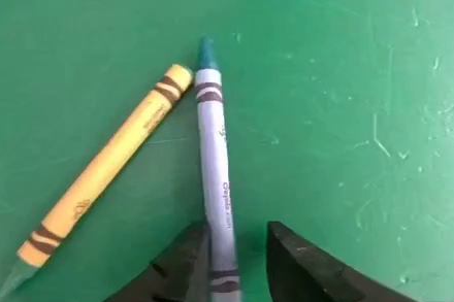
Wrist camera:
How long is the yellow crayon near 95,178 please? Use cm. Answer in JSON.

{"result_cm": 7.8}

